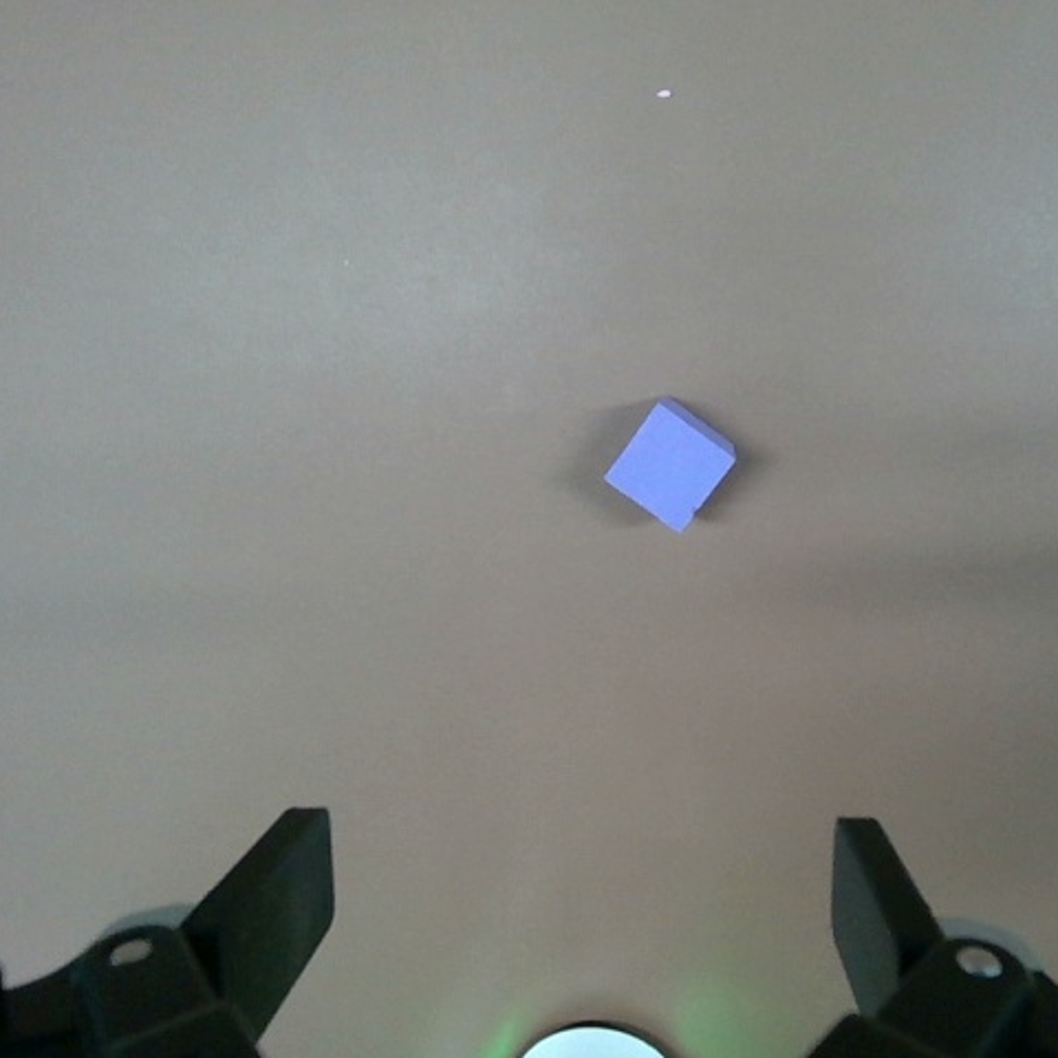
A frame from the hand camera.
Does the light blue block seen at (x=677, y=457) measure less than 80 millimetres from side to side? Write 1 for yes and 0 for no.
1
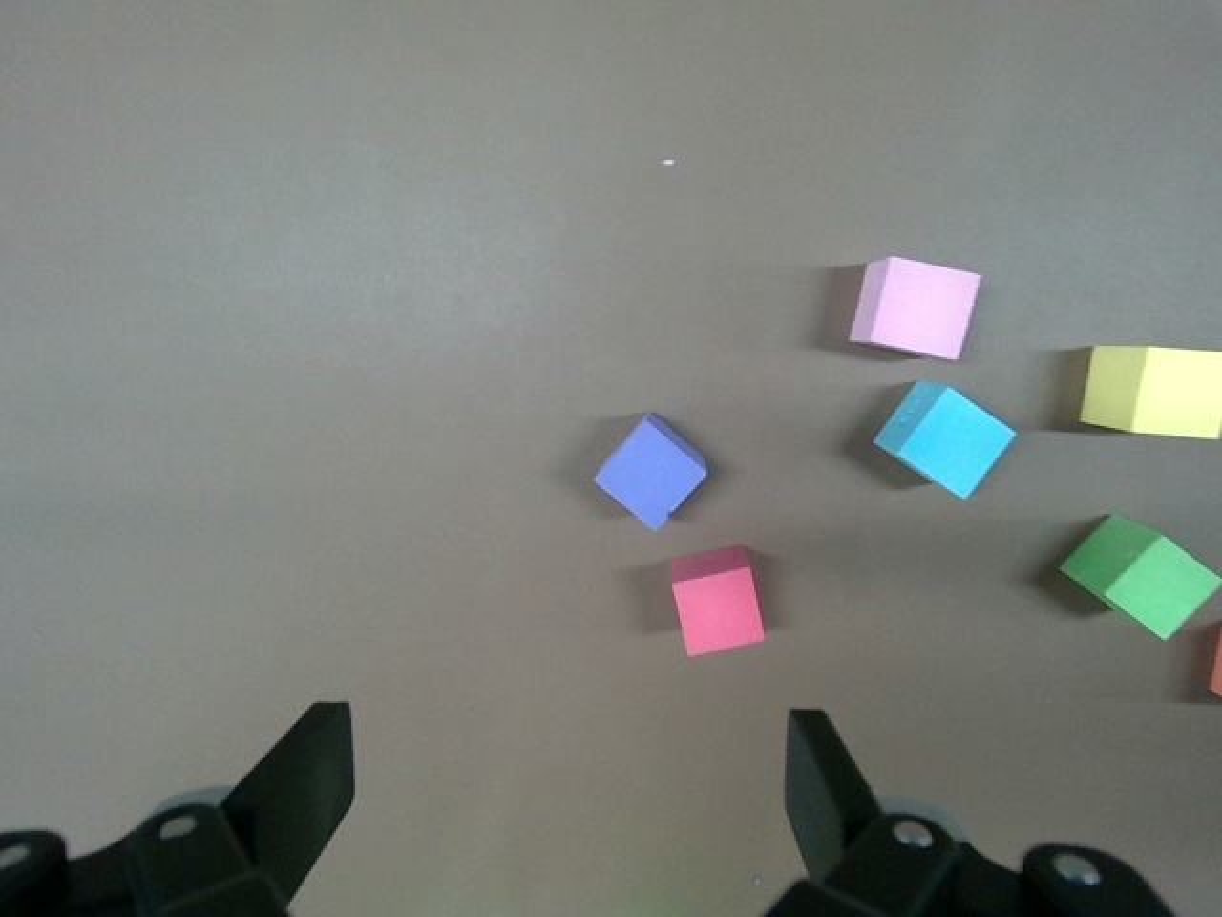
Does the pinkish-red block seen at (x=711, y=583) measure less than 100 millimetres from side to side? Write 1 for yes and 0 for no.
1
